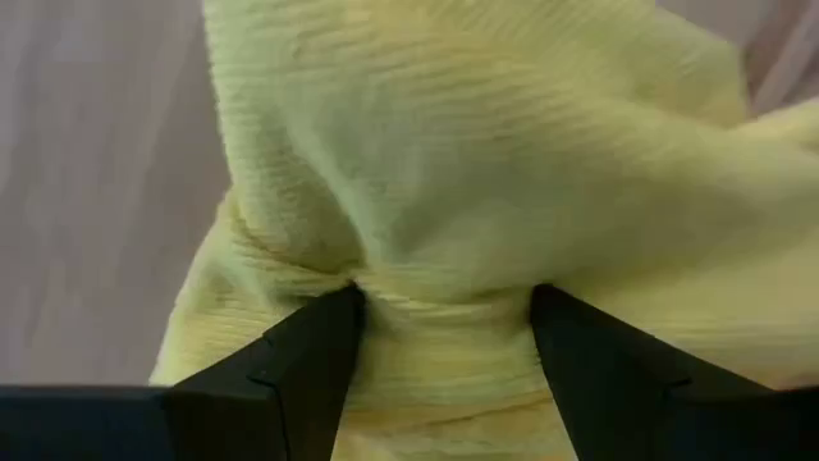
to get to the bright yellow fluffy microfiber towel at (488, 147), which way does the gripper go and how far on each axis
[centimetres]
right by 0.5 cm, up by 4.3 cm, back by 1.4 cm

